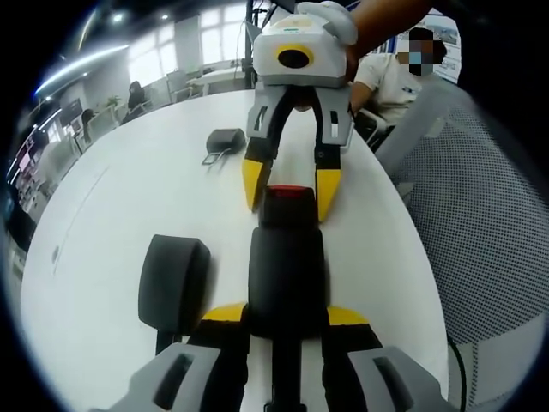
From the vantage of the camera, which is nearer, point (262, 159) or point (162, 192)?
point (262, 159)

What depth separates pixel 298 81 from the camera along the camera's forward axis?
0.432 ft

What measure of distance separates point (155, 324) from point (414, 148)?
1.160 ft

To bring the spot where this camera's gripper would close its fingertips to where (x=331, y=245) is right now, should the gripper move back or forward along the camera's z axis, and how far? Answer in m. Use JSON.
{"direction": "forward", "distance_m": 0.041}

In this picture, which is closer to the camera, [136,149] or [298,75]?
[298,75]

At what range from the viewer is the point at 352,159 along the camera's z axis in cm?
24.3

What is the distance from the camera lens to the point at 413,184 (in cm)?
20.6

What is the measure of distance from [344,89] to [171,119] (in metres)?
0.492

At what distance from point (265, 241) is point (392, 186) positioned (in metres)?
0.191

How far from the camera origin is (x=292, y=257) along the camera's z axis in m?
0.111

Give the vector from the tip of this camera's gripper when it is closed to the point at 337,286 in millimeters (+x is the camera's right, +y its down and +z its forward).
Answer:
(40, -6, 18)

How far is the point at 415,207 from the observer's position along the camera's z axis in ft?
0.658

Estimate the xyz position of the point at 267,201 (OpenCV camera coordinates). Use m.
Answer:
(-0.013, -0.016, 0.152)

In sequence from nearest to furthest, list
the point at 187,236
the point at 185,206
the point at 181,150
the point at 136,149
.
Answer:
1. the point at 187,236
2. the point at 185,206
3. the point at 181,150
4. the point at 136,149

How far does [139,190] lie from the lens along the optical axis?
0.206m

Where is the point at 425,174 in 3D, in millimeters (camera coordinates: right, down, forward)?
(193, -62, 183)

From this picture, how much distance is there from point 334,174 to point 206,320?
142 mm

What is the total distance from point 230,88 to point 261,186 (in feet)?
7.851

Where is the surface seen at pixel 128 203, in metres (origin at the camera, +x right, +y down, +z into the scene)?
(-0.221, -0.024, 0.189)

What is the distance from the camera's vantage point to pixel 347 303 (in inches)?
4.89

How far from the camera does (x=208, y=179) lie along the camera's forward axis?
211mm

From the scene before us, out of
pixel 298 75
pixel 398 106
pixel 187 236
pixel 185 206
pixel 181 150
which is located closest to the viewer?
pixel 298 75

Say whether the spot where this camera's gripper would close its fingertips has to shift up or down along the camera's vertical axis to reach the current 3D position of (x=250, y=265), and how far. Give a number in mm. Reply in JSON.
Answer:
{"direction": "up", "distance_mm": 30}

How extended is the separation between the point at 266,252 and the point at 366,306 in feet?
0.298

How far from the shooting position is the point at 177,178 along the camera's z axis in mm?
216

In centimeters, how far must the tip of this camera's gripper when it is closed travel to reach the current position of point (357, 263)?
7.1
